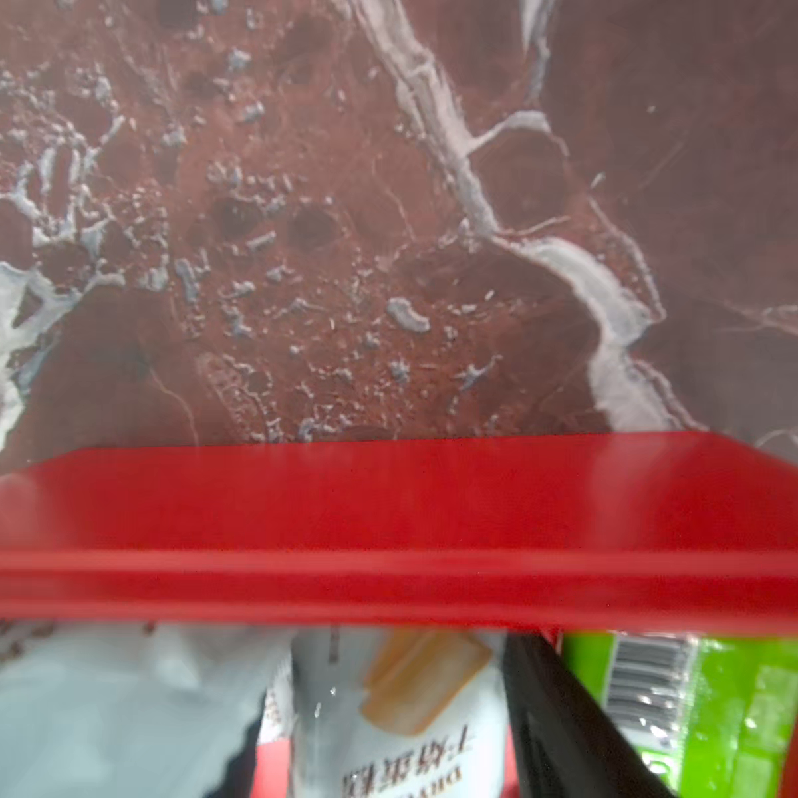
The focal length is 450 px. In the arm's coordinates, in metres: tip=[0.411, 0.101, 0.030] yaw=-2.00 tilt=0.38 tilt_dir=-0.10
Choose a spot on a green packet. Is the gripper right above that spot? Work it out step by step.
Green packet: at (723, 705)
Where the gripper would land: (385, 648)
Offset right in the picture ≈ 0.066 m
Offset up in the picture ≈ -0.006 m
Picture right, in the arm's axes = (cos(yaw), sin(yaw)) = (cos(-2.00), sin(-2.00)) = (-0.416, -0.909)
Picture up, in the arm's axes = (-sin(yaw), cos(yaw)) = (0.909, -0.416)
Move = offset right · picture right + offset up · picture up = 0.066 · (-0.416, -0.909) + (-0.006) · (0.909, -0.416) = (-0.033, -0.057) m
Goal = tip + move = (0.411, 0.101) + (-0.033, -0.057) = (0.378, 0.044) m
Length of the move = √((-0.033)² + (-0.057)²) = 0.066 m
Lined up (within 0.02 m)? 0.066 ≥ 0.02, so no
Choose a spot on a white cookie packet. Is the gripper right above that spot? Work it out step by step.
White cookie packet: at (398, 725)
Where the gripper would land: (385, 648)
Offset right in the picture ≈ 0.004 m
Offset up in the picture ≈ -0.013 m
Picture right, in the arm's axes = (cos(yaw), sin(yaw)) = (cos(-2.00), sin(-2.00)) = (-0.416, -0.909)
Picture up, in the arm's axes = (-sin(yaw), cos(yaw)) = (0.909, -0.416)
Move = offset right · picture right + offset up · picture up = 0.004 · (-0.416, -0.909) + (-0.013) · (0.909, -0.416) = (-0.013, 0.002) m
Goal = tip + move = (0.411, 0.101) + (-0.013, 0.002) = (0.398, 0.103) m
Length of the move = √((-0.013)² + 0.002²) = 0.013 m
Lined up (within 0.02 m)? 0.013 < 0.02, so yes
